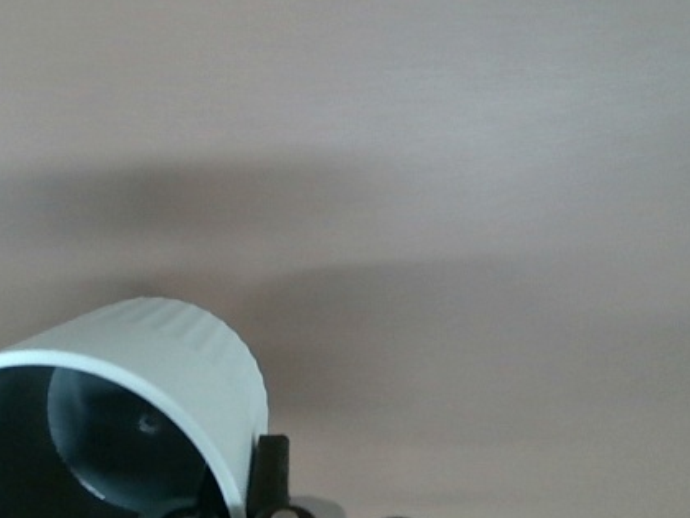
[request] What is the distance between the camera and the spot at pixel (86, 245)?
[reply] The camera sees the spot at pixel (86, 245) at a depth of 10.0 in.
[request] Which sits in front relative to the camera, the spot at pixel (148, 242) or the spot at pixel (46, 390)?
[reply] Of the spot at pixel (148, 242) and the spot at pixel (46, 390), the one in front from the camera's view is the spot at pixel (46, 390).
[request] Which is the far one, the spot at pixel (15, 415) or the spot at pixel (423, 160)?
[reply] In this photo, of the spot at pixel (15, 415) and the spot at pixel (423, 160), the more distant one is the spot at pixel (423, 160).
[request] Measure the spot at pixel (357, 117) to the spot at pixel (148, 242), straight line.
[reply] The distance of the spot at pixel (357, 117) from the spot at pixel (148, 242) is about 3.9 in.
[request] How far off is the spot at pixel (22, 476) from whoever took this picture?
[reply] From the lens, the spot at pixel (22, 476) is about 7.3 in away.
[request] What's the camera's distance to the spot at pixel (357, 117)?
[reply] The spot at pixel (357, 117) appears at a camera distance of 9.9 in.
